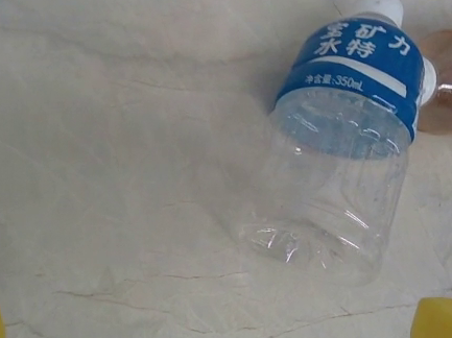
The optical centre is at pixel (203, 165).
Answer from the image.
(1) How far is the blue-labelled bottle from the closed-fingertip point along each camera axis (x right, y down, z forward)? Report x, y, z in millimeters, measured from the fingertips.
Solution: (43, -19, 64)
